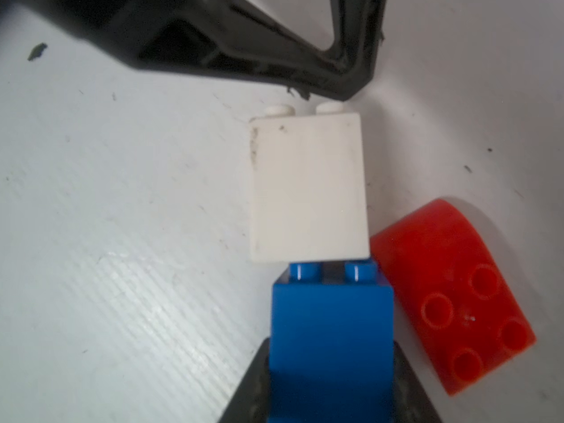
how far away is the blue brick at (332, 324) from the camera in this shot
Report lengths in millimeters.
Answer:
Estimated at 81 millimeters.
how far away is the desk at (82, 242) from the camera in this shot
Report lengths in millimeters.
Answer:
Estimated at 110 millimeters.
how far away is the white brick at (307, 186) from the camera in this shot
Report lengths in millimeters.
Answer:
Estimated at 89 millimeters.
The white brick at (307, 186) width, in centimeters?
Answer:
Close to 3.5 centimeters.
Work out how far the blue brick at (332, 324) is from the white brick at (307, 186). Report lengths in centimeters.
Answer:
~3.7 centimeters
